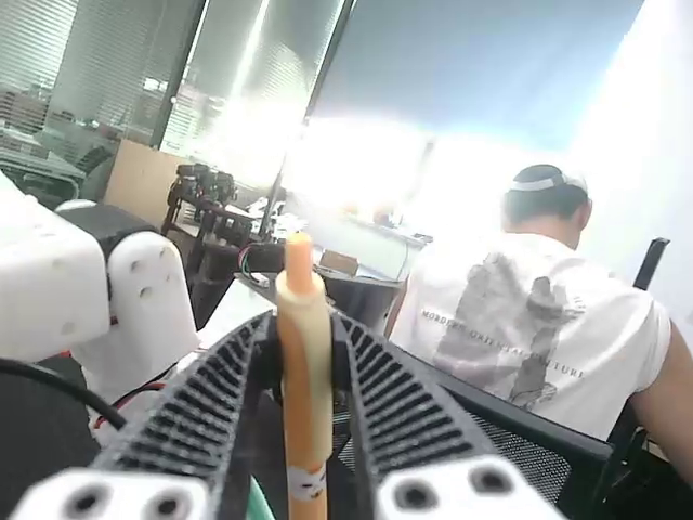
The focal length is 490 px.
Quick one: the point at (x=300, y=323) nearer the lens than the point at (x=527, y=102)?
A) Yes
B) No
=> A
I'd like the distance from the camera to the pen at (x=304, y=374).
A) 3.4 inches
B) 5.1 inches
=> B
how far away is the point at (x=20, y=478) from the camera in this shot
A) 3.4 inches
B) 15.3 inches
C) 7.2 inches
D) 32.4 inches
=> B
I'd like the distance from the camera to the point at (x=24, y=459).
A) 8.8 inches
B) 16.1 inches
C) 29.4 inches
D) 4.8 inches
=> B
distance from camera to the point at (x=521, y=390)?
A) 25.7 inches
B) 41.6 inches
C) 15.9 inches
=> A
